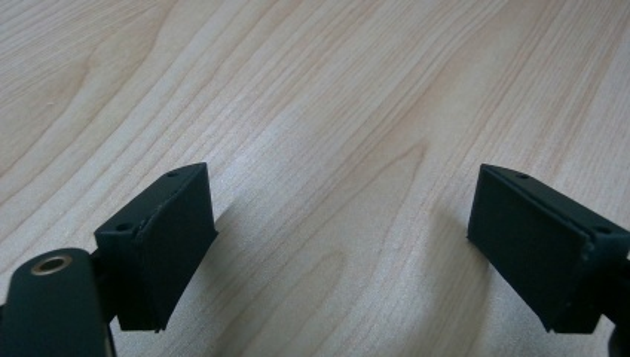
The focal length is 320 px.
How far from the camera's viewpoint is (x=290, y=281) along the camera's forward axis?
9.4 cm

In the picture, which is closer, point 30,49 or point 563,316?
point 563,316

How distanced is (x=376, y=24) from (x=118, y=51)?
112mm

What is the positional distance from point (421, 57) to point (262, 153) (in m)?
0.078

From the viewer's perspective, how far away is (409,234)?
0.329 feet

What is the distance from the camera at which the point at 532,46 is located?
136mm

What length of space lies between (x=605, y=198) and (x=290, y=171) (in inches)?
4.12

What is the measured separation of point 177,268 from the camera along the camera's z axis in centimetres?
7.1

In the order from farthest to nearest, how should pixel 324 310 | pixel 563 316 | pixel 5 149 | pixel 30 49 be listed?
1. pixel 30 49
2. pixel 5 149
3. pixel 324 310
4. pixel 563 316

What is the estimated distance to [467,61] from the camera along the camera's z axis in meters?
0.132

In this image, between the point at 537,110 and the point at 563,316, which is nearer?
the point at 563,316

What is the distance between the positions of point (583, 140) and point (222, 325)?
0.137 metres

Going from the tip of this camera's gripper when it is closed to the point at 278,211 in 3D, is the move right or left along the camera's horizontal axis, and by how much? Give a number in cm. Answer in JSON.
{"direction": "left", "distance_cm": 2.1}

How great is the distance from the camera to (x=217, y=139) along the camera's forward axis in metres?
0.116

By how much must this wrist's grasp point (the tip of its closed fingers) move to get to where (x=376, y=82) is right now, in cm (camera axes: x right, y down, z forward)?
(1.5, -4.5, 1.4)

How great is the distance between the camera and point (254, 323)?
0.293 ft

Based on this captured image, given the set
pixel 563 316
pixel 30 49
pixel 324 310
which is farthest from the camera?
pixel 30 49

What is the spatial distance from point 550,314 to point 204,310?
8.5 centimetres

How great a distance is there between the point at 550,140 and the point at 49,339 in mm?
145

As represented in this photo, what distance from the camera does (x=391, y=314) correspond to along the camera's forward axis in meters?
0.090

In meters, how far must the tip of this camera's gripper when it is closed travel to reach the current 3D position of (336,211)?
0.011

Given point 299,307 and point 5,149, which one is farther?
point 5,149

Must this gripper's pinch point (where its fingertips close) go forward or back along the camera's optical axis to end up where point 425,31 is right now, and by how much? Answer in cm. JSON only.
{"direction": "forward", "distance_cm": 2.6}

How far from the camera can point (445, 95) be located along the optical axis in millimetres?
124

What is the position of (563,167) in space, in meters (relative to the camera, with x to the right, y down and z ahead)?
(0.086, -0.004, 0.111)

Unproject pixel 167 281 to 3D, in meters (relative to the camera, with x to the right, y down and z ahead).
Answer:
(-0.031, 0.021, 0.067)

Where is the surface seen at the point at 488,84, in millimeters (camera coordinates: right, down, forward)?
(69, -38, 127)
